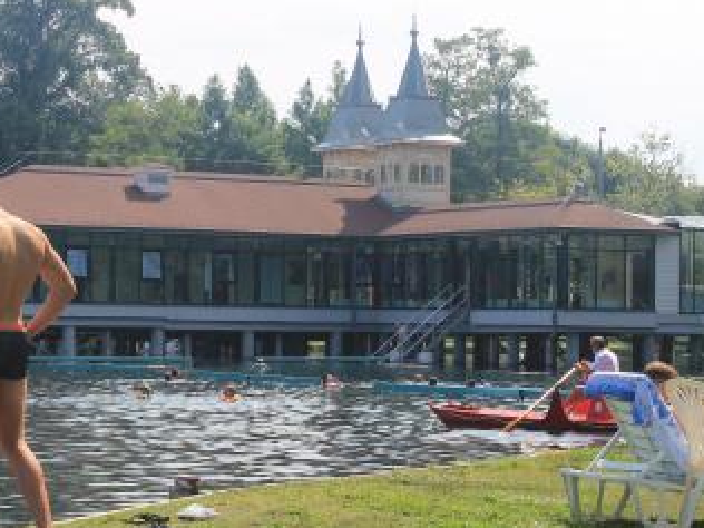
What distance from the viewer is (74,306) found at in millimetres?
60634

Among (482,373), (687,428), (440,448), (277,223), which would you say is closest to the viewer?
(687,428)

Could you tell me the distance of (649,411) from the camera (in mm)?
12073

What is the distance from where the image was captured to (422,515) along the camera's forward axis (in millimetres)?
12896

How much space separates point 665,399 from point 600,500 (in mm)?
965

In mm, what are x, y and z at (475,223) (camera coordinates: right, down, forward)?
(4021, -1305, 63779)

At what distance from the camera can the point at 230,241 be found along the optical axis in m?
66.5

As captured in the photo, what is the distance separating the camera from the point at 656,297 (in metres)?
61.6

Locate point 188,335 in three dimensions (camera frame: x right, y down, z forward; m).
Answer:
(-5.43, 2.36, 65.14)

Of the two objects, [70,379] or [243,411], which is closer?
[243,411]

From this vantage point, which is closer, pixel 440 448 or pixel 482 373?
pixel 440 448

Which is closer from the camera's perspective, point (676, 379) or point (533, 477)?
point (676, 379)

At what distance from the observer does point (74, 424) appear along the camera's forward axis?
95.5 feet

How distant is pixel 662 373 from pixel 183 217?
5214 cm

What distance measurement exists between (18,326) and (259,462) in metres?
13.2

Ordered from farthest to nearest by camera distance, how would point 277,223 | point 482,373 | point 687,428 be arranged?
point 277,223
point 482,373
point 687,428

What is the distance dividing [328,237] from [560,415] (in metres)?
41.1

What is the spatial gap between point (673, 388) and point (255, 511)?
3061 millimetres

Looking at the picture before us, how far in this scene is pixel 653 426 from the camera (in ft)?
39.6

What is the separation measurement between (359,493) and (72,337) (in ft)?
151

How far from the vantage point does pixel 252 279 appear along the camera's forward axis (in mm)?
66908

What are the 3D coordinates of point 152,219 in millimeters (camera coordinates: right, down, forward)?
(-6485, -1449, 63751)

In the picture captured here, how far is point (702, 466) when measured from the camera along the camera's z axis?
11.9 metres
